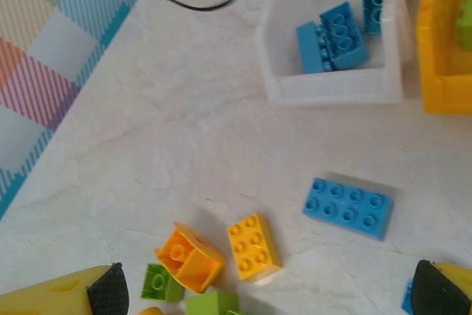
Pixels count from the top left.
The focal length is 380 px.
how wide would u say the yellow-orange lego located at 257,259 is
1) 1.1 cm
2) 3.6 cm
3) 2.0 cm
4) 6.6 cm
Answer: 2
